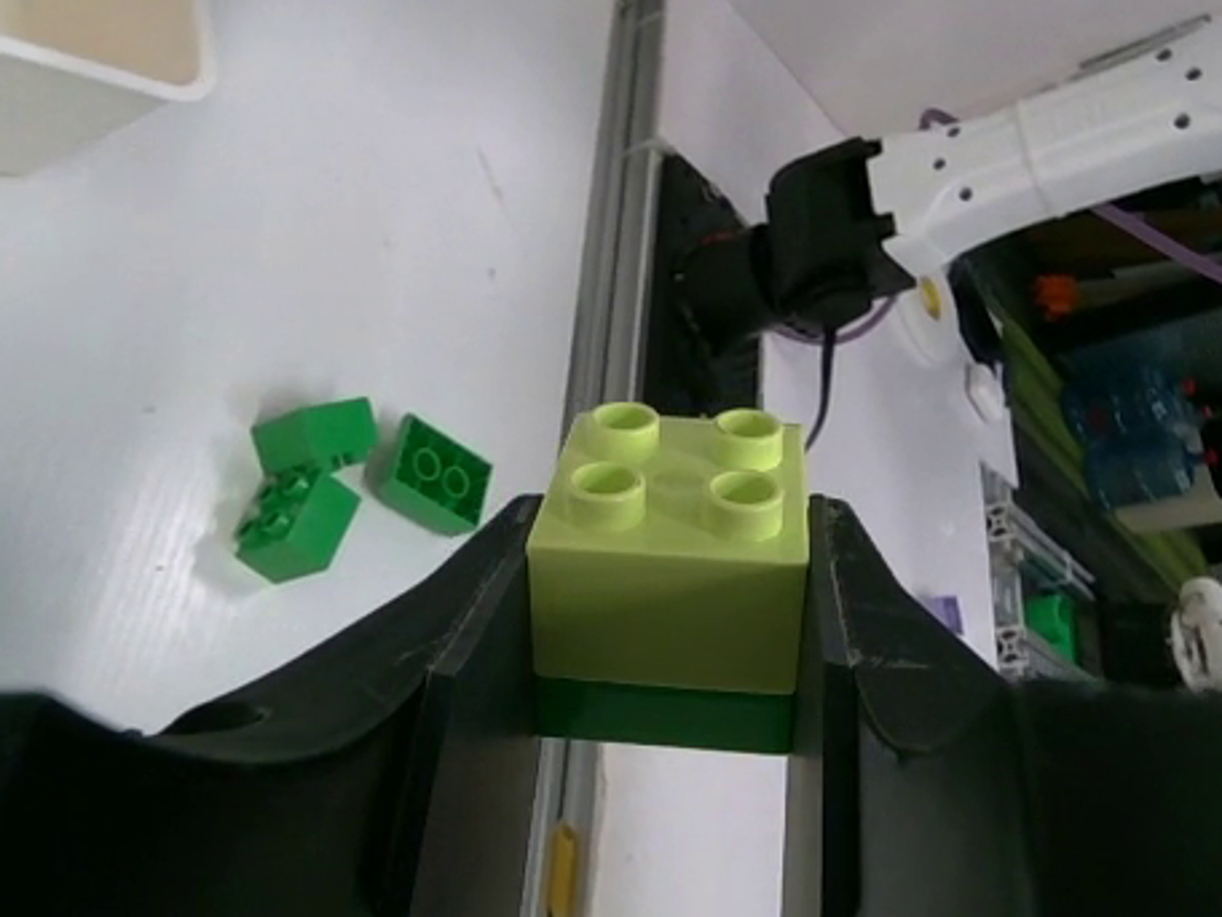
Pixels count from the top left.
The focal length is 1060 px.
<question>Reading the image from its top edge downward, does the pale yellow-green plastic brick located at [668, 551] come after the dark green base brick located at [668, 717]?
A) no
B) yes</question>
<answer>A</answer>
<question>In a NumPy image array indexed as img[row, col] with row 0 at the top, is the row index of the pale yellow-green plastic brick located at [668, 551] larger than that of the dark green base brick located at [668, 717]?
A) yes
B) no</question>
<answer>B</answer>
